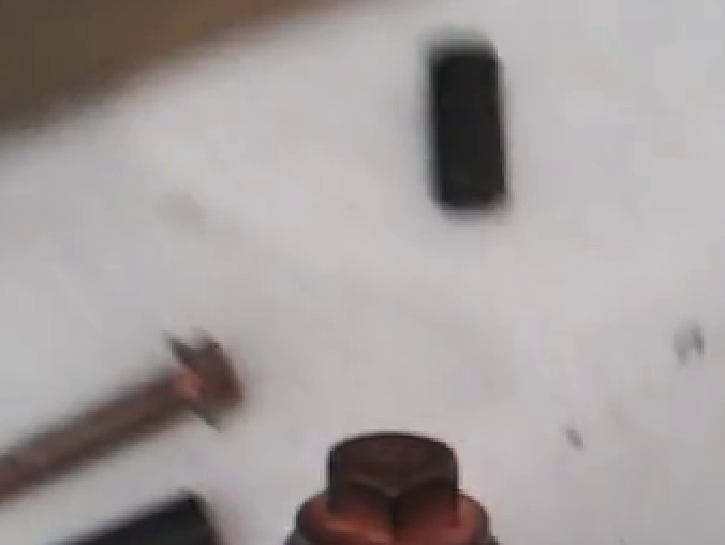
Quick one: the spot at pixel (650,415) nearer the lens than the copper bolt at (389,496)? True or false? False.
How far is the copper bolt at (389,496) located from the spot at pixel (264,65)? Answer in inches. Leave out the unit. 7.2
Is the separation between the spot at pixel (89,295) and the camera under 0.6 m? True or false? True.
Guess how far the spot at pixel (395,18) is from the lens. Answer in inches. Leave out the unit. 10.6
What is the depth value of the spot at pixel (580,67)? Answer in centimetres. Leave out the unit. 27.6
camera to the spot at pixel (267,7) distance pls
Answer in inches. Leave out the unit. 10.2
